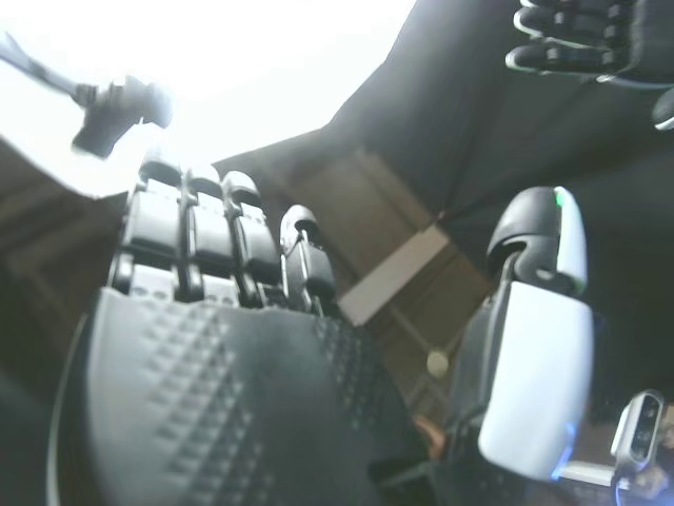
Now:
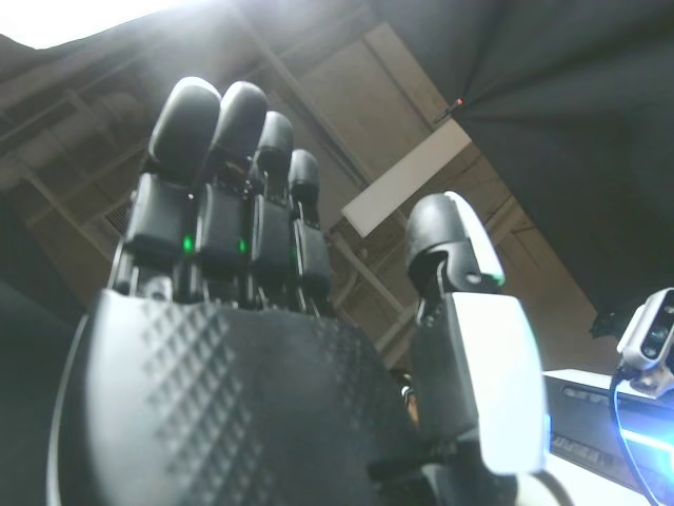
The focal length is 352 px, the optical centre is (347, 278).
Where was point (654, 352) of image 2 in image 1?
[643, 453]
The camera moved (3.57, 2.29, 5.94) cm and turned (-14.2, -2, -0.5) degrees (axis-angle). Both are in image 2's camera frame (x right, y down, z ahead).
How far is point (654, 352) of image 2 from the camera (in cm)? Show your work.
Same point in image 1: (643, 453)
Lens distortion: too large to triangulate
Estimated depth ≈ 33.0 cm
